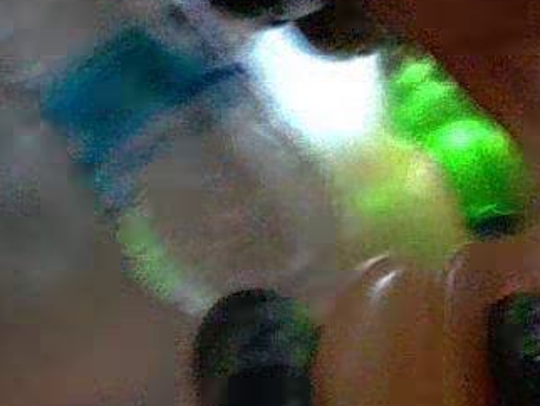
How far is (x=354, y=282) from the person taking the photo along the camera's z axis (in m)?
0.097

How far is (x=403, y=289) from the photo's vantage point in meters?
0.091

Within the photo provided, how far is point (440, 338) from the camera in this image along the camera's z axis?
83 millimetres

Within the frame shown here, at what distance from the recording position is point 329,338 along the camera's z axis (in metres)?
0.088

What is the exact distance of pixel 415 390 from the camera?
7.8 cm

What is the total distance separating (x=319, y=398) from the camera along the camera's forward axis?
8.3 centimetres

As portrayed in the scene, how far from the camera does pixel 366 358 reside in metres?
0.083

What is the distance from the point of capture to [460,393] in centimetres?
7.7
